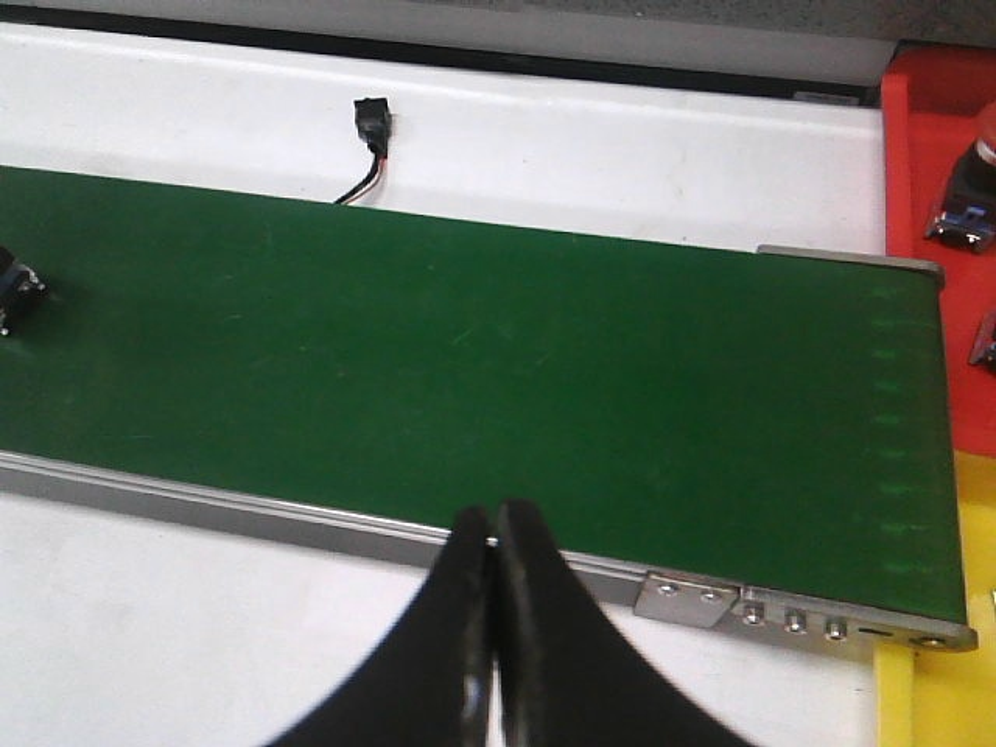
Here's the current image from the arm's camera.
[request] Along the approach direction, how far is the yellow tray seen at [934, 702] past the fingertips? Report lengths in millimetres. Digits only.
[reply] 148
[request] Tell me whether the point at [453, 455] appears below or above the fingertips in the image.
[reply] above
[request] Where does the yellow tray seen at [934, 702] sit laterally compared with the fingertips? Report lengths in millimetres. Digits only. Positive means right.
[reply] 176
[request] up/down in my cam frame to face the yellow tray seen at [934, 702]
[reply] down
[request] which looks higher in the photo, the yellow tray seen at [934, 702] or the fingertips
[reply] the fingertips
